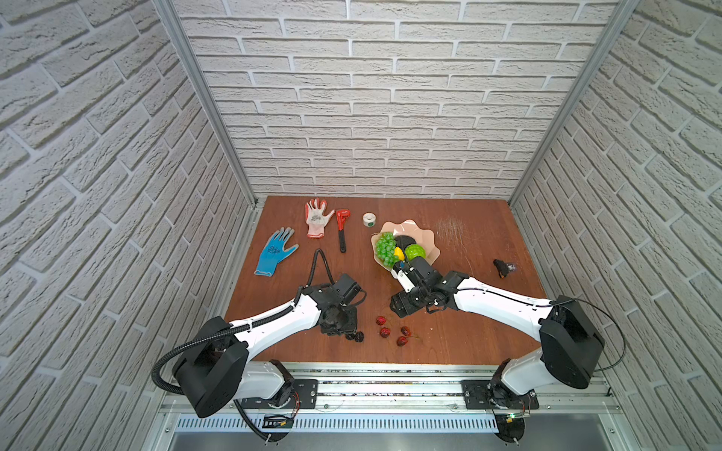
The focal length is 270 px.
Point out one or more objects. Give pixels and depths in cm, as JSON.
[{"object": "dark avocado", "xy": [403, 241], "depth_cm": 103.1}, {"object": "red cherry pair", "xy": [381, 320], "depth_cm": 87.3}, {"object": "black utility knife", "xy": [503, 268], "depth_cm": 101.5}, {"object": "white tape roll", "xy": [369, 219], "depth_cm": 114.9}, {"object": "red white work glove", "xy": [317, 218], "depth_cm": 116.1}]
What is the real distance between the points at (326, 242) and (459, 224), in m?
0.567
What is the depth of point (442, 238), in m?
1.117
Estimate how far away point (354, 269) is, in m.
1.015
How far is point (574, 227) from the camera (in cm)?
90.6
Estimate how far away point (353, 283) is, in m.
0.687
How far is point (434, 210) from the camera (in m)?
1.226
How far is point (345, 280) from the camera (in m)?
0.694
